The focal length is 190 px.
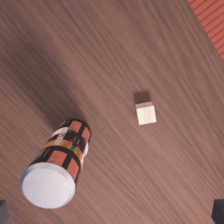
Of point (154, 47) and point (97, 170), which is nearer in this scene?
point (154, 47)

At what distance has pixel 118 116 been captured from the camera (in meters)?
0.30

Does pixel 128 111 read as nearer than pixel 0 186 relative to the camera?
Yes

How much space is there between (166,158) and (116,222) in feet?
0.52

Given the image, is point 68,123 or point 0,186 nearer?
point 68,123

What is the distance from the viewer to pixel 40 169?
178mm

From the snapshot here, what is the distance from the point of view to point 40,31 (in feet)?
0.88

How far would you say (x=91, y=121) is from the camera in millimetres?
306

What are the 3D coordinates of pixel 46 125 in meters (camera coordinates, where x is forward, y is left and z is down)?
(0.310, 0.104, 0.021)

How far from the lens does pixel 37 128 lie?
1.023ft

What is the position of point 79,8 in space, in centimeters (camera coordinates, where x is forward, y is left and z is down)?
(25.9, 4.3, -13.7)

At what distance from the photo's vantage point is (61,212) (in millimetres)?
361

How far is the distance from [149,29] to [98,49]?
76 millimetres

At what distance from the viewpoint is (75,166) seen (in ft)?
0.66

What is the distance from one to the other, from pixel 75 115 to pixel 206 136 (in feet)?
0.69

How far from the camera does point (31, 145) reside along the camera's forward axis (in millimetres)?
321

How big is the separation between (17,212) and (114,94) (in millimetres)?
289
